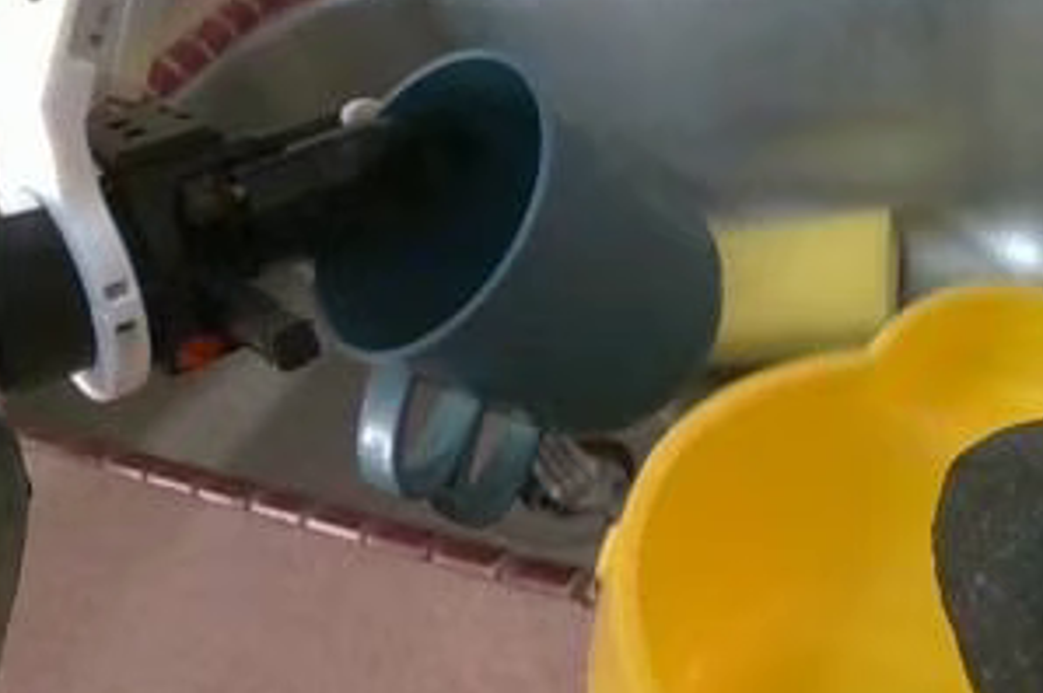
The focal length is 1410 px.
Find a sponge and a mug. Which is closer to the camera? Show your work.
Sponge: at (810, 285), depth ≈ 57.4 cm
Mug: at (537, 292), depth ≈ 32.2 cm
Comparison: 32.2 < 57.4
Answer: mug
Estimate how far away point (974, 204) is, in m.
0.552
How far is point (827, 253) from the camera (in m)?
0.581
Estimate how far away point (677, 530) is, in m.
0.194
